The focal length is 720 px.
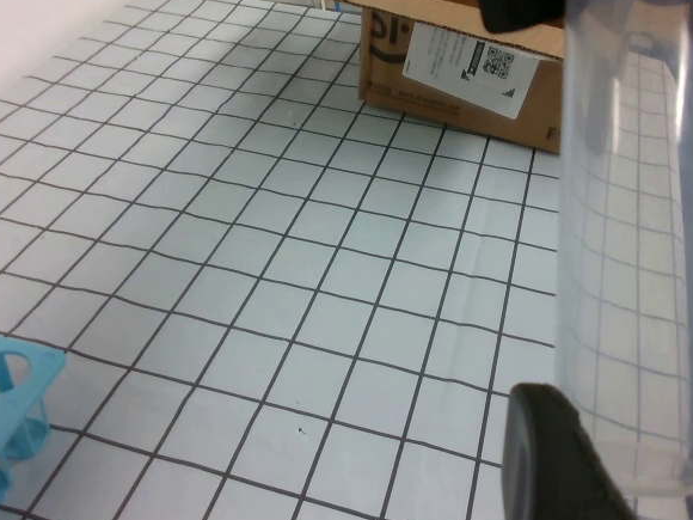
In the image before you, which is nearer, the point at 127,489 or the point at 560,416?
the point at 560,416

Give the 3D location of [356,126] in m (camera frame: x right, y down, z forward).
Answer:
(0.010, -0.134, 0.726)

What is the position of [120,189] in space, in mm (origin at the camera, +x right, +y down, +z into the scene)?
(-189, -59, 613)

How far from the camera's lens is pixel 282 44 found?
89.8 centimetres

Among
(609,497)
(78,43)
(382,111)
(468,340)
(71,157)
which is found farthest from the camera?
(78,43)

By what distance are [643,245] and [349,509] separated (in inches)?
11.24

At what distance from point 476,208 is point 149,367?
0.298 meters

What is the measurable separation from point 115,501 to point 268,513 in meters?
0.077

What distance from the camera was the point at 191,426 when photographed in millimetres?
411

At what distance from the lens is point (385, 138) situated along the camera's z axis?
2.319 ft

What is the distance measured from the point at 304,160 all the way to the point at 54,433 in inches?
13.48

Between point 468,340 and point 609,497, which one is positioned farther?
point 468,340

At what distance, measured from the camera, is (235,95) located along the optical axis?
2.539 ft

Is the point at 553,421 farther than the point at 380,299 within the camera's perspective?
No

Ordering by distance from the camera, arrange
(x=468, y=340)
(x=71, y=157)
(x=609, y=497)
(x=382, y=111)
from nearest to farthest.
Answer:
(x=609, y=497) → (x=468, y=340) → (x=71, y=157) → (x=382, y=111)

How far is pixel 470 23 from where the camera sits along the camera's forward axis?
1.946 ft

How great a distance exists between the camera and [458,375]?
0.448 meters

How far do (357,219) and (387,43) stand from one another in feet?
0.638

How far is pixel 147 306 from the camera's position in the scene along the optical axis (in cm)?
49.4

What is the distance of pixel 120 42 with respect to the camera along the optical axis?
88.4cm

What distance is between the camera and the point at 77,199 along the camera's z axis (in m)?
0.600

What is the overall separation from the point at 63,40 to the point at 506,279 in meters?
0.567

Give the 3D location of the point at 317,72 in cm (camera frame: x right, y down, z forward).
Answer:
(-3.3, -21.5, 83.2)
